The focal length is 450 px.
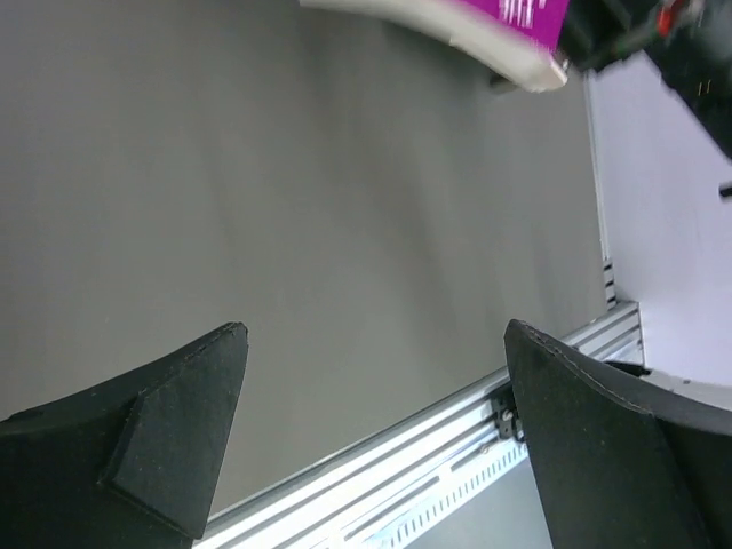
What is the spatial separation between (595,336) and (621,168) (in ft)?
0.966

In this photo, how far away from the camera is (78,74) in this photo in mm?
324

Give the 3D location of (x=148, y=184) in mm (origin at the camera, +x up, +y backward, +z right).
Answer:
(72, -352, -178)

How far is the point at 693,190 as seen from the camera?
2.262ft

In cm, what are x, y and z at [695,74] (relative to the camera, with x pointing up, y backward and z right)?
(11.4, -25.2, 18.5)

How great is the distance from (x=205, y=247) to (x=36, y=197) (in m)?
0.121

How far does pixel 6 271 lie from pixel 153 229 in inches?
3.89

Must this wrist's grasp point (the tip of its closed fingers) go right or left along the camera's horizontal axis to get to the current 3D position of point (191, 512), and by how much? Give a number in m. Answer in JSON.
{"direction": "left", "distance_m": 0.045}

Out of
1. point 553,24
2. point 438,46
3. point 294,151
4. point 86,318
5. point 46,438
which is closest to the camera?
point 46,438

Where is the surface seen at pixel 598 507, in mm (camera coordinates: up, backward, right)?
(-45, -86, 44)

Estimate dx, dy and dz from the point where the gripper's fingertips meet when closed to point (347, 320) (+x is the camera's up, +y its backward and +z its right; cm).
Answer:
(-2.8, -31.2, -2.6)

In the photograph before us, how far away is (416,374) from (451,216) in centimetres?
19.3

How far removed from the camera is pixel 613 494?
0.262 feet

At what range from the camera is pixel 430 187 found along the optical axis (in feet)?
1.715

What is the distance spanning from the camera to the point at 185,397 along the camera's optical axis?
0.104 meters

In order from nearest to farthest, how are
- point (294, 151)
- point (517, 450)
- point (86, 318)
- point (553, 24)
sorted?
1. point (553, 24)
2. point (86, 318)
3. point (294, 151)
4. point (517, 450)

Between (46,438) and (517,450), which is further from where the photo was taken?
(517,450)

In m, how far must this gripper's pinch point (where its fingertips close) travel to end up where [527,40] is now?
0.182

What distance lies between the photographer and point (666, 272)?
2.475ft

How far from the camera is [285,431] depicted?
1.394 feet

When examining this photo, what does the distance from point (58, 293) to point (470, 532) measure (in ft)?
1.766

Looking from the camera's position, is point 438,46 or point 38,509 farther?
point 438,46

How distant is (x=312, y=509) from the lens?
0.442 metres

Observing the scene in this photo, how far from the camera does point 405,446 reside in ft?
1.670

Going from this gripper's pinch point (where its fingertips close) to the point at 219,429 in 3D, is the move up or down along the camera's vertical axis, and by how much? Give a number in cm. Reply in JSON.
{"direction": "down", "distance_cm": 2.4}

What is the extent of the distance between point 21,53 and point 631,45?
15.27 inches

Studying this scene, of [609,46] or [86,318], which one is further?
[86,318]
